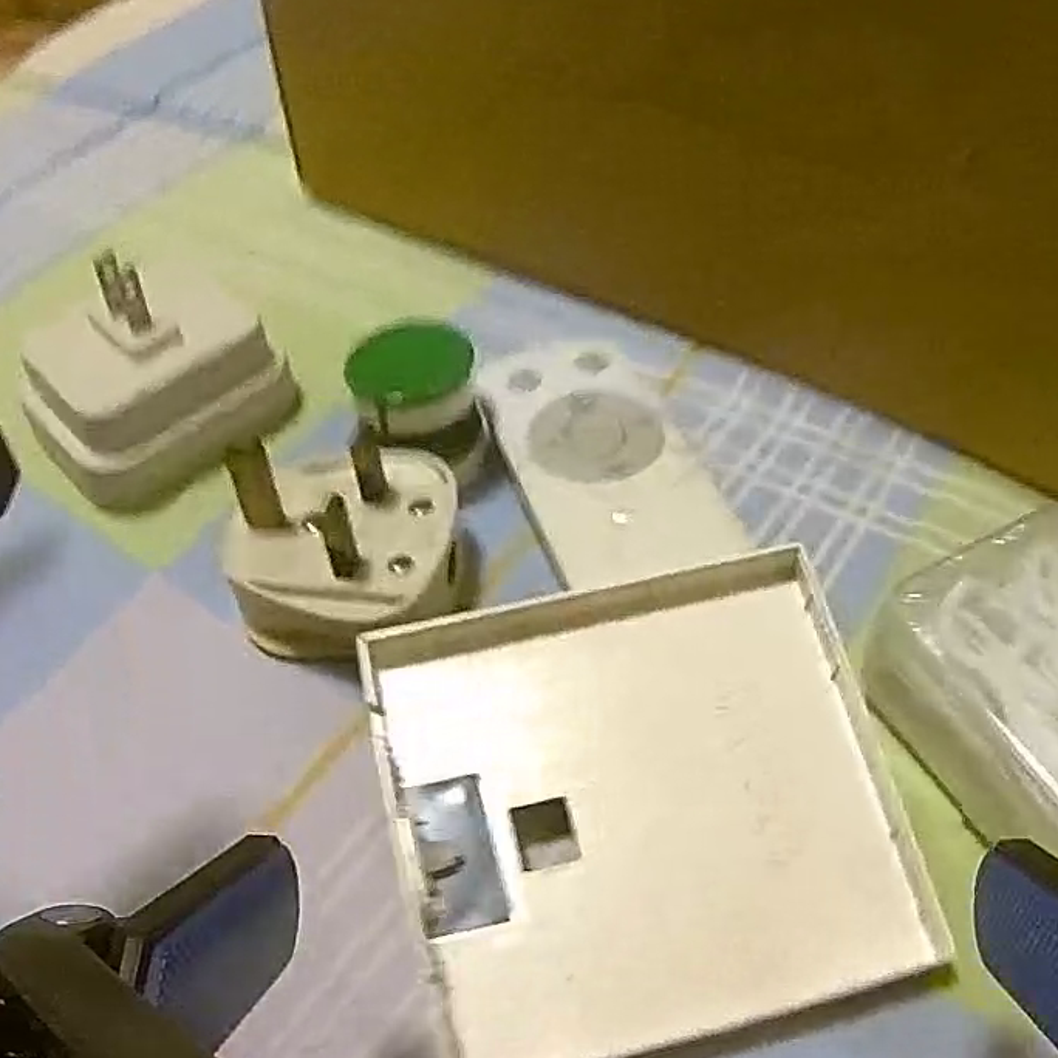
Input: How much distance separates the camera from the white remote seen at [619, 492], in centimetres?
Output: 25.0 centimetres
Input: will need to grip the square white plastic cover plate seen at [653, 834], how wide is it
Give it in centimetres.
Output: 8.9 centimetres
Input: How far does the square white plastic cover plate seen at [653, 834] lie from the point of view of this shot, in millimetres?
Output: 200 millimetres
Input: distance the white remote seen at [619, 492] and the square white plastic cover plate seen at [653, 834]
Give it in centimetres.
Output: 8.1 centimetres
